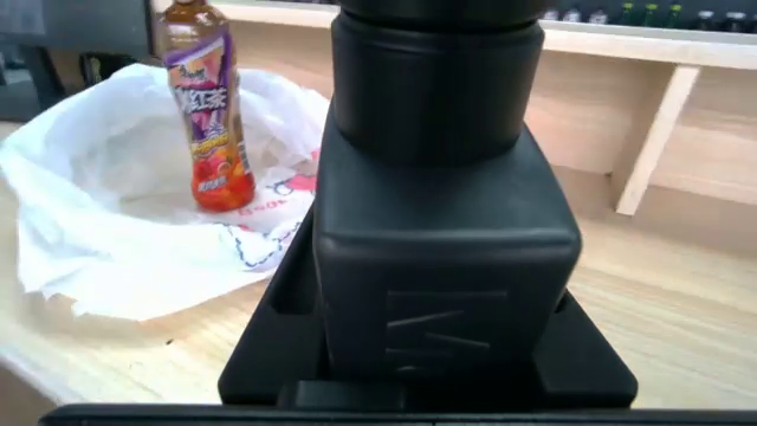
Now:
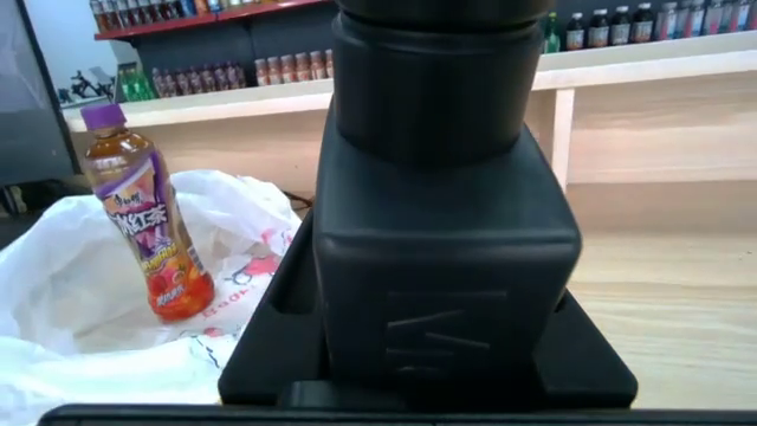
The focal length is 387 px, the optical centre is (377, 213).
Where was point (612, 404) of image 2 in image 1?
on the gripper
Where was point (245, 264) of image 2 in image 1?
[289, 177]
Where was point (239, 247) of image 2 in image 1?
[287, 161]
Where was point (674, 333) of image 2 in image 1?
[739, 360]
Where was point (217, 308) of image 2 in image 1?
[253, 210]
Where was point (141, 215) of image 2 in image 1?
[201, 94]
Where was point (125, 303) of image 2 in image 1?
[170, 185]
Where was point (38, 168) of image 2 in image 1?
[117, 41]
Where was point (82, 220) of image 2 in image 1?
[146, 90]
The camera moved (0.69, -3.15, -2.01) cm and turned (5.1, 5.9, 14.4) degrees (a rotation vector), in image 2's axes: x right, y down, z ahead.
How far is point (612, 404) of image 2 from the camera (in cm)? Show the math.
Match in image 1: it moves with the camera, so can't triangulate
Depth by eye ≈ 6.5 cm
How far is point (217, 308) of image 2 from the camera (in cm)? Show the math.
Match in image 1: (253, 210)
Lens distortion: small
With the camera's turn undone = (253, 210) rotated by (-5.1, -5.9, -14.4) degrees = (215, 282)
Parallax in y = 282 - 308 = -26 px
Pixels from centre = 282 - 213 = 69 px
Depth = (focal length × move down - pixels from centre × move ahead) / parallax = (387 × (-3.15) - 69 × (-2.01)) / (-26) = (-1219.05 - (-138.69)) / (-26) = -1080.36 / (-26) = 41.6 cm
